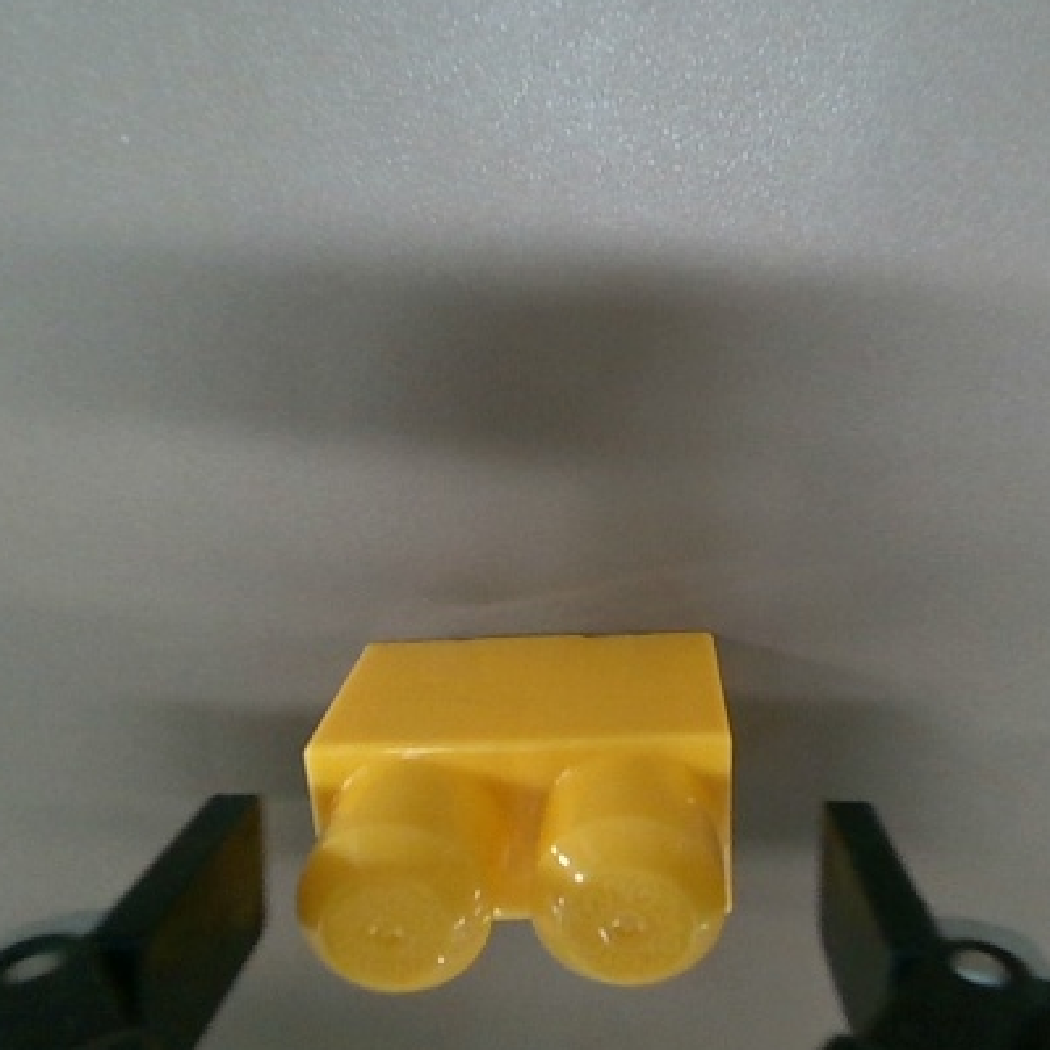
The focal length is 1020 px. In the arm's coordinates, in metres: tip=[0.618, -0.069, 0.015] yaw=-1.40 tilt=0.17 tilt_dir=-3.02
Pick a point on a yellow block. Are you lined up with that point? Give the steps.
Yellow block: at (539, 780)
Spot straight below the gripper: (545, 829)
Error right in the image ≈ 0.001 m
Error up in the image ≈ 0.020 m
Image right, in the arm's axes = (cos(yaw), sin(yaw)) = (cos(-1.40), sin(-1.40)) = (0.170, -0.985)
Image up, in the arm's axes = (-sin(yaw), cos(yaw)) = (0.985, 0.170)
Move = error right · image right + error up · image up = 0.001 · (0.170, -0.985) + 0.020 · (0.985, 0.170) = (0.020, 0.002) m
New position = tip + move = (0.618, -0.069) + (0.020, 0.002) = (0.638, -0.067) m
Distance to move = √(0.020² + 0.002²) = 0.02010 m
Lined up (within 0.02 m)? 0.02010 ≥ 0.02, so no
